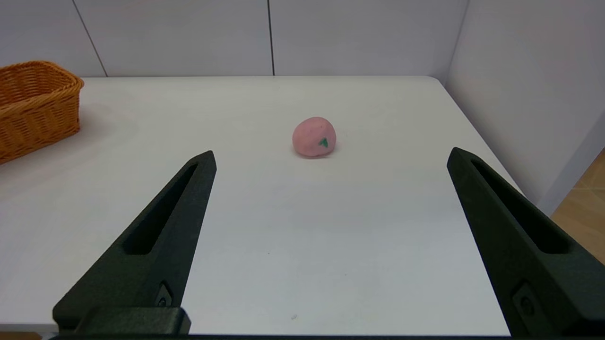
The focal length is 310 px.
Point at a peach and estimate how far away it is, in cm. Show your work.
Location: (314, 136)
Edge pixels: (292, 137), (336, 137)
Apparent size = 336 − 292 = 44 px
True size ≈ 6.0 cm
Distance from the camera = focal length × true size ÷ apparent size = 310 × 6.0 ÷ 44 = 42.3 cm
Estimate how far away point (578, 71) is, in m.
0.330
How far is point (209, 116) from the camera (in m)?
0.529
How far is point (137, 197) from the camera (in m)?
0.373
